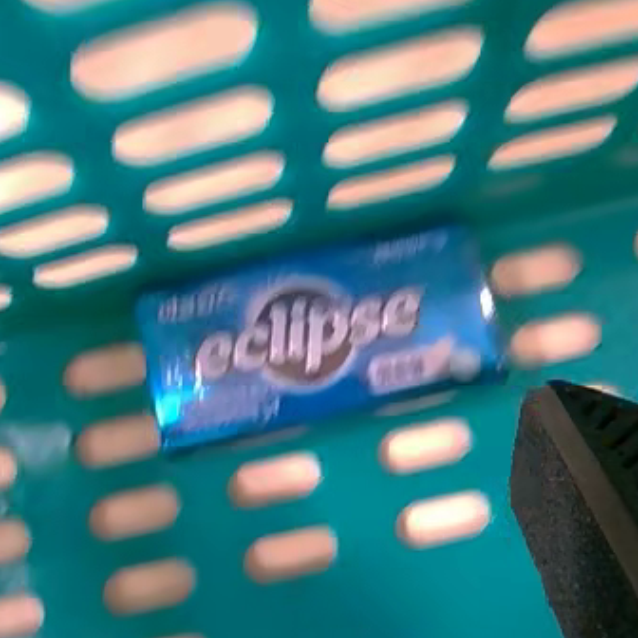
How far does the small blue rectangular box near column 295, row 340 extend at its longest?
I make the small blue rectangular box near column 295, row 340 about 0.076 metres.
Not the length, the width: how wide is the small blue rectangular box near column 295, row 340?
0.036 metres, roughly.
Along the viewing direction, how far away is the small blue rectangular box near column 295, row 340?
About 0.161 metres from the camera.
